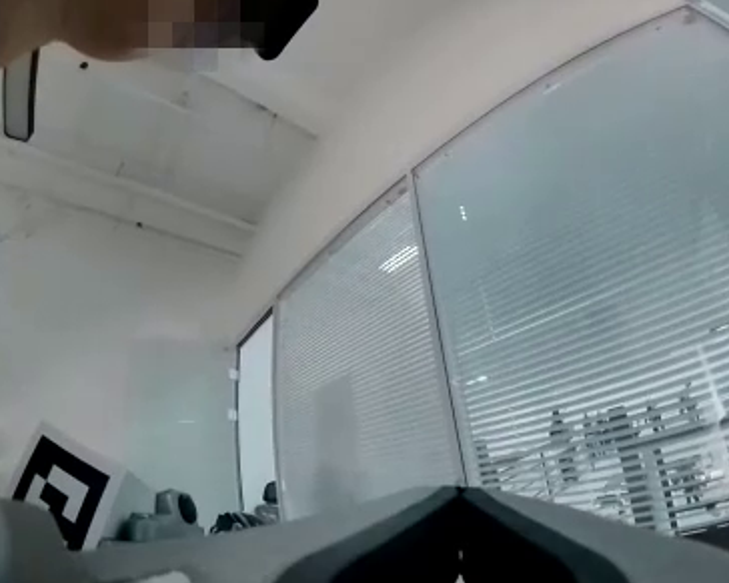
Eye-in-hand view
which nearer the spot at (461, 445) or the spot at (643, 251): the spot at (643, 251)
the spot at (643, 251) to the spot at (445, 291) straight line: 0.54 m
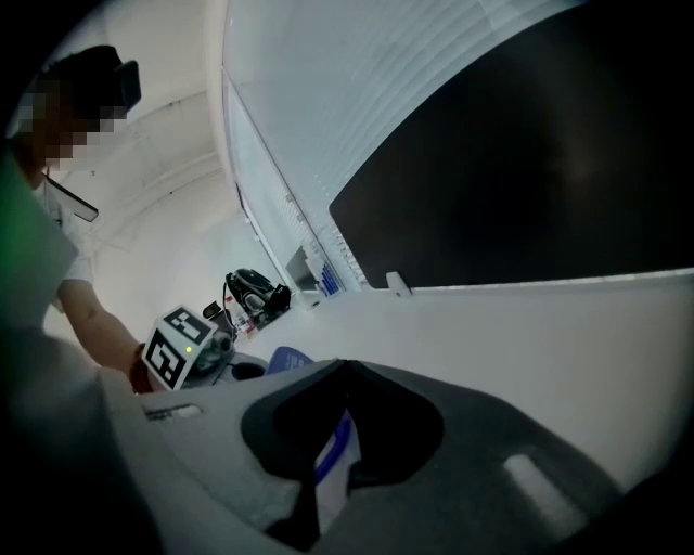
which nearer the spot at (363, 261) or the spot at (285, 218): the spot at (363, 261)
the spot at (363, 261) to the spot at (357, 281) straight line: 0.15 m
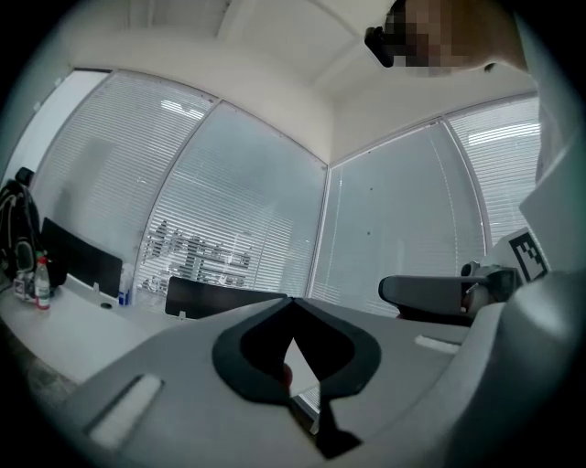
which nearer the spot at (349, 164) or the spot at (364, 275): the spot at (364, 275)
the spot at (296, 184) to the spot at (293, 174) straight line: 0.09 m
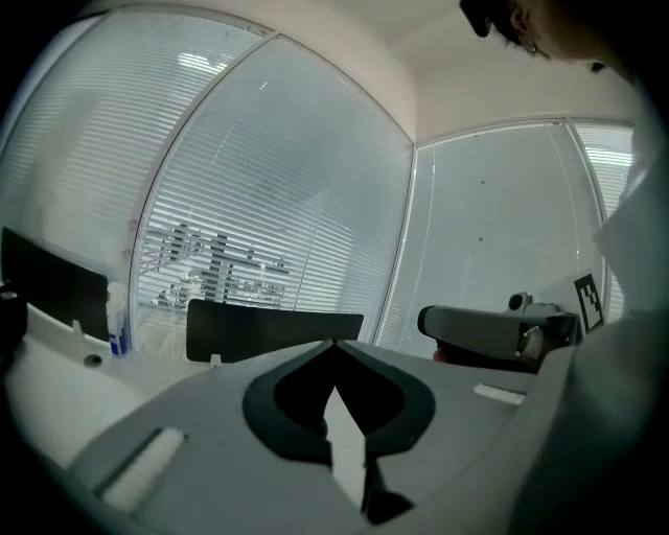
which nearer the spot at (287, 148) or the spot at (378, 130): the spot at (287, 148)
the spot at (378, 130) to the spot at (287, 148) straight line: 0.63 m
